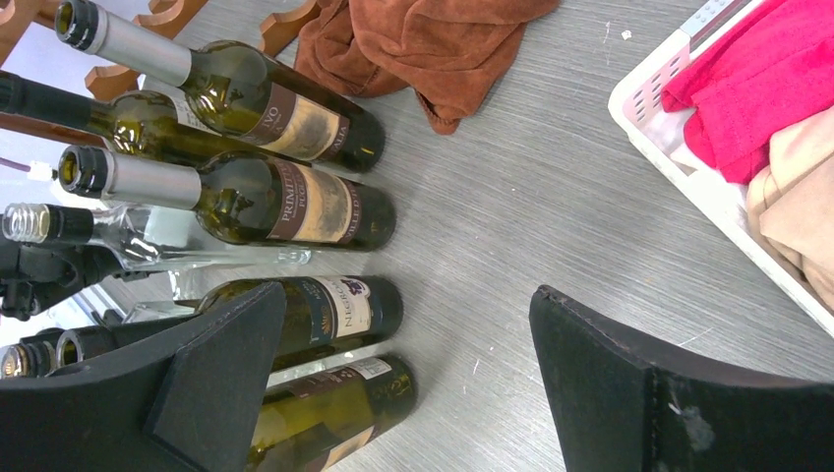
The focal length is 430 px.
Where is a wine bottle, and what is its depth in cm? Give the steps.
Location: (265, 202)
Opposite edges: (224, 241), (229, 151)
Span in the image = √((229 − 224)² + (241 − 151)²) = 90 px
True span ≈ 6.6 cm
Distance from the camera = focal length × true span / span in the image = 430 × 6.6 / 90 = 31.5 cm
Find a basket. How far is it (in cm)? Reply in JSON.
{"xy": [635, 112], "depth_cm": 31.5}
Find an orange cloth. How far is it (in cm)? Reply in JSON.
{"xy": [381, 46], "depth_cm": 43.3}
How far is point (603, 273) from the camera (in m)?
0.365
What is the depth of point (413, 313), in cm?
45.1
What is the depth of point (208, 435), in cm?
9.6
